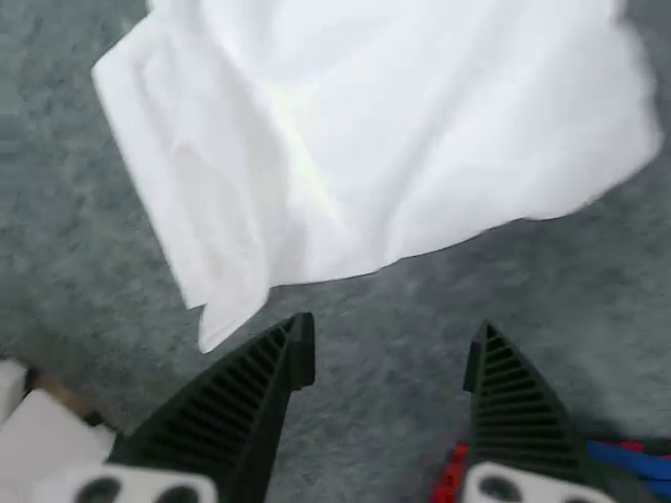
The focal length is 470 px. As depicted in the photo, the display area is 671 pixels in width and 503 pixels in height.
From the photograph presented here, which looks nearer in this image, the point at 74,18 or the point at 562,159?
the point at 74,18

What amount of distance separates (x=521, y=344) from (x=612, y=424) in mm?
81

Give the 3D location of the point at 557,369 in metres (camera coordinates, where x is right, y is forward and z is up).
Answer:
(0.112, 0.251, -0.062)

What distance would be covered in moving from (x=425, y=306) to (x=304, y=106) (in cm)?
11.1

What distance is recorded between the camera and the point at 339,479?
271 millimetres

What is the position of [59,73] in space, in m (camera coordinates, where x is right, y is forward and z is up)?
(-0.111, 0.184, 0.069)

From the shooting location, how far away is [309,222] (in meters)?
0.21

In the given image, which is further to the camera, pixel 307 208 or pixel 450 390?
pixel 450 390

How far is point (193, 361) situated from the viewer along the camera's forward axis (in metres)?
0.24

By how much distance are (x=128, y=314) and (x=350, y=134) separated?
0.440 ft

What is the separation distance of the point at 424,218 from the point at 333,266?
0.05 meters

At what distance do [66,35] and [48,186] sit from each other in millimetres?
62

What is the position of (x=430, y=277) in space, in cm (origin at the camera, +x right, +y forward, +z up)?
(4.1, 22.7, -1.2)

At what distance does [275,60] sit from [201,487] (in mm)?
159

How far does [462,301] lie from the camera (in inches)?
9.17

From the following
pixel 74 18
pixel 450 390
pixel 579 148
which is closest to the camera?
pixel 74 18

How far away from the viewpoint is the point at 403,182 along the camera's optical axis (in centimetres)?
20.9

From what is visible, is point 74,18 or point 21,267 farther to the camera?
point 21,267

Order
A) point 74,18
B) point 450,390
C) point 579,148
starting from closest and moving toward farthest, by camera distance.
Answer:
1. point 74,18
2. point 579,148
3. point 450,390

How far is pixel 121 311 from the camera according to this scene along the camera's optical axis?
0.22 m

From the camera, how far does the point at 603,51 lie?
7.57 inches

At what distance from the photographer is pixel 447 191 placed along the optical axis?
8.31 inches

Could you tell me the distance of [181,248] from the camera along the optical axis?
21.5 cm
